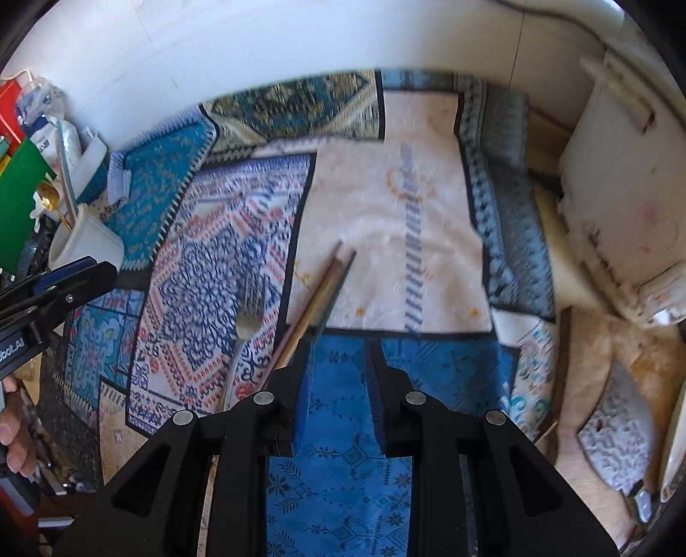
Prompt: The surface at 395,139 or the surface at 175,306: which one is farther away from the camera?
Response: The surface at 395,139 is deeper.

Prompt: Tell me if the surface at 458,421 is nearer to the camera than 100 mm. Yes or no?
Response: yes

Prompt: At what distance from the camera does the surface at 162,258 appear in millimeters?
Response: 254 mm from the camera.

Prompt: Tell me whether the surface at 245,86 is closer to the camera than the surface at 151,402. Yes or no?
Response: no

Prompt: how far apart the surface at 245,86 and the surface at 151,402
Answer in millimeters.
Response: Close to 392 mm.

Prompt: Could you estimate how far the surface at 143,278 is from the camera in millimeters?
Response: Somewhere near 253 mm.

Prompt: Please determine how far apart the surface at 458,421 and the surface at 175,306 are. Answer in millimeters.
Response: Looks like 260 mm.

